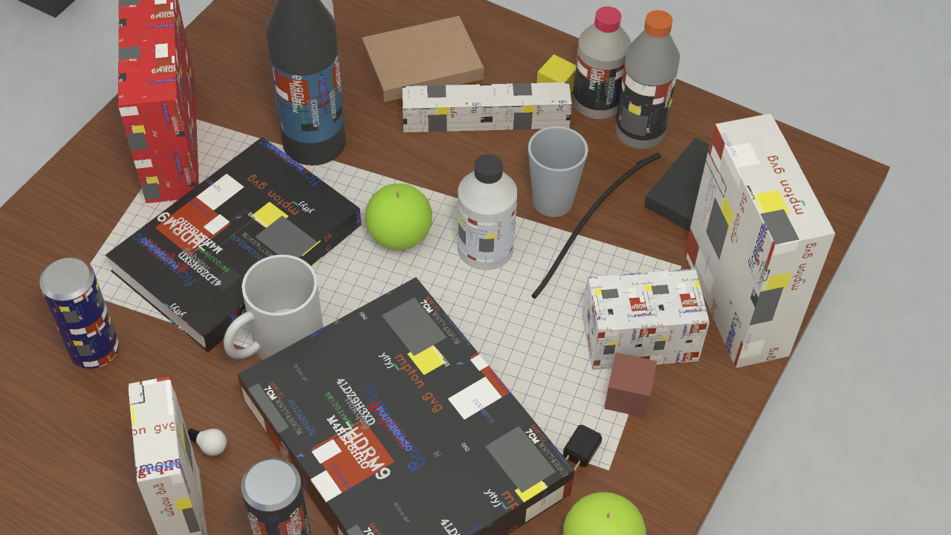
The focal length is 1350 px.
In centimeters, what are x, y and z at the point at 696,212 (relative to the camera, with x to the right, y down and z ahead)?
(23.9, -6.0, 146.1)

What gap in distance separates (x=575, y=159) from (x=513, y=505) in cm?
43.7

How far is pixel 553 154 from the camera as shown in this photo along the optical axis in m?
1.544

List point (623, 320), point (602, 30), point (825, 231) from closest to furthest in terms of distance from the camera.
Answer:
point (825, 231) → point (623, 320) → point (602, 30)

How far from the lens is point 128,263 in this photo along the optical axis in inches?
57.87

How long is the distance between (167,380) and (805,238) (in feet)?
1.980

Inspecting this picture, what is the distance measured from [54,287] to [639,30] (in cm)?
158.0

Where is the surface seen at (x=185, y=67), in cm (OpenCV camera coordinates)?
(-33.7, -23.2, 156.9)

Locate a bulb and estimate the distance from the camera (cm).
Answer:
(209, 441), 134.8 cm

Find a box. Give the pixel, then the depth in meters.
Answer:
(756, 239), 1.307 meters

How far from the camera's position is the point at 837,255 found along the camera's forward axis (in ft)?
5.022

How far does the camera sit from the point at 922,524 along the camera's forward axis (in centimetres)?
202.0

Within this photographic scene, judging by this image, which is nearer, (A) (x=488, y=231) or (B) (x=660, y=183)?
(A) (x=488, y=231)

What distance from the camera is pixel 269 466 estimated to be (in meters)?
1.211

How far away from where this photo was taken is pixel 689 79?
2559 mm

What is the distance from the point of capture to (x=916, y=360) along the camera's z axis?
7.192 ft

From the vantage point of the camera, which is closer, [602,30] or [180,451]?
[180,451]

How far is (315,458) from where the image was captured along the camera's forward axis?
1307mm

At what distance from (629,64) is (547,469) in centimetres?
49.4
